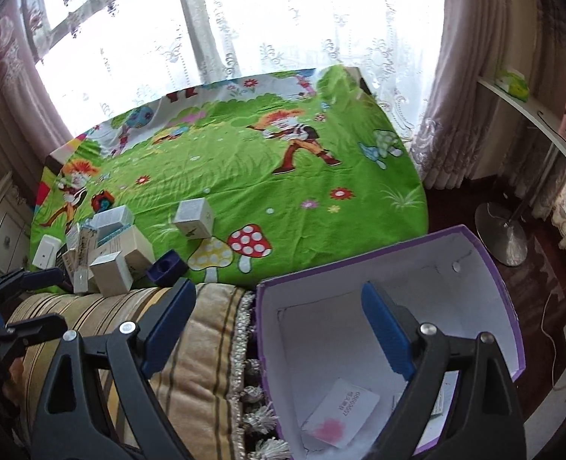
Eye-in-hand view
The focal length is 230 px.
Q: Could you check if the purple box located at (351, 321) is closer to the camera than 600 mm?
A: yes
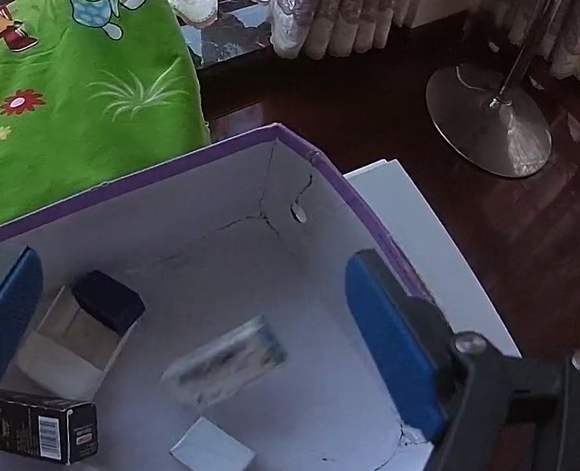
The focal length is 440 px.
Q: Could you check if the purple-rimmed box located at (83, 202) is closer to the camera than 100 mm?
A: no
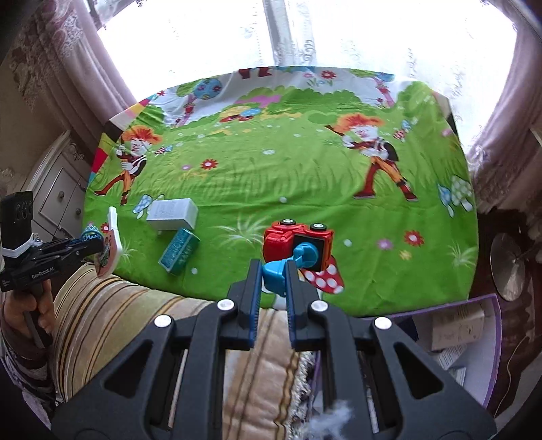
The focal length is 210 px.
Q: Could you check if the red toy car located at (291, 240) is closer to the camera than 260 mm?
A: yes
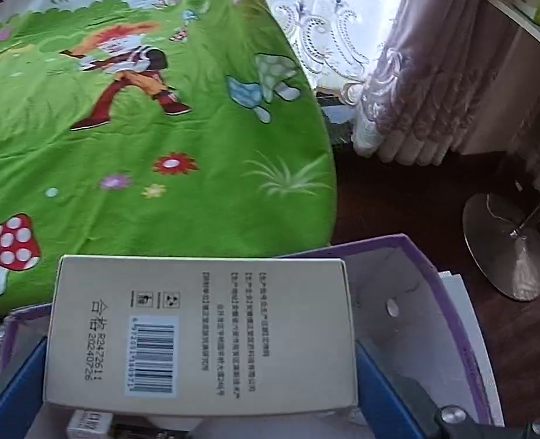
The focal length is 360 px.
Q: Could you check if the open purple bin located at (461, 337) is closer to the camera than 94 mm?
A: no
